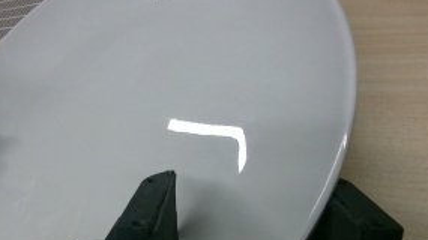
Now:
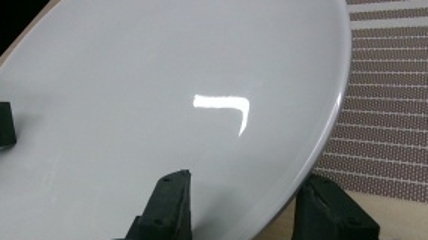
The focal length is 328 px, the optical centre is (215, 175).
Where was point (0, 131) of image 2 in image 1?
moved
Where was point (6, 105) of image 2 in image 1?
moved
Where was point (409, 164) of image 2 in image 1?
out of view
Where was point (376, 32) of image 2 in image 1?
out of view
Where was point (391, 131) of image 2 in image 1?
out of view
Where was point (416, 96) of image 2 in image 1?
out of view
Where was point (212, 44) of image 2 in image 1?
out of view
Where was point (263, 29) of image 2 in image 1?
out of view
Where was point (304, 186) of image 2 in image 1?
on the gripper
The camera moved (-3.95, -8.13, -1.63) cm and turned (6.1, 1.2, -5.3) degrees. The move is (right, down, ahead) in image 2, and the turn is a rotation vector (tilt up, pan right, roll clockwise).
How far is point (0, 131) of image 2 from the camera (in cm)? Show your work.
Same point in image 1: it moved, so can't triangulate
Depth ≈ 17.1 cm
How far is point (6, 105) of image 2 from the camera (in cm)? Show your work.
Same point in image 1: it moved, so can't triangulate
Depth ≈ 17.3 cm
